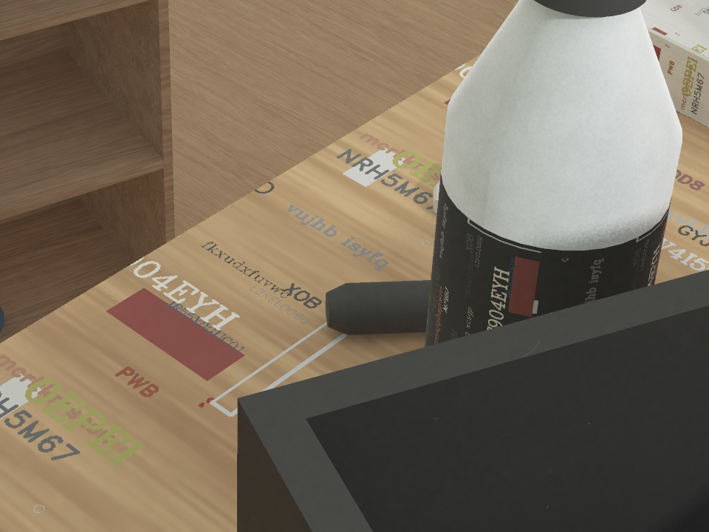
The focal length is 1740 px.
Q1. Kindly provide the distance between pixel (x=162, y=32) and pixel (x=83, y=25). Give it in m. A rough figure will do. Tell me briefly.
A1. The segment joining pixel (x=162, y=32) and pixel (x=83, y=25) has a length of 0.2 m.

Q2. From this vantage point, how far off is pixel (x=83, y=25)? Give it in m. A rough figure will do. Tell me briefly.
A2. In camera coordinates, pixel (x=83, y=25) has a depth of 1.9 m.

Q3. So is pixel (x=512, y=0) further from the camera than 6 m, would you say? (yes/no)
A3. No

